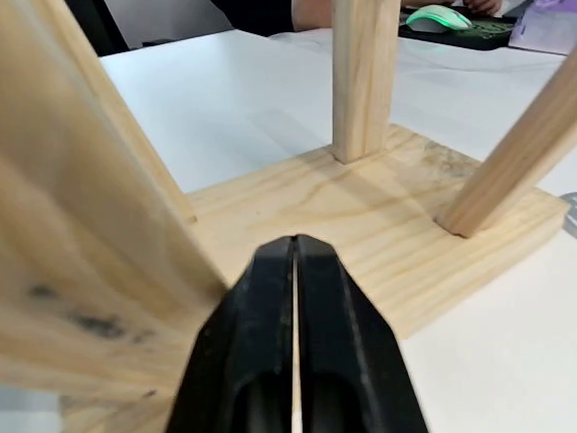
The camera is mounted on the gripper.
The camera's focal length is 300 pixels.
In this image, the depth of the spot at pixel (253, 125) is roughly 33 cm.
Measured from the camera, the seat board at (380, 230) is 18 cm away.
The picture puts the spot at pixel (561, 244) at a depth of 17 cm.
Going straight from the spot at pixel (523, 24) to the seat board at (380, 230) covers 53 cm.
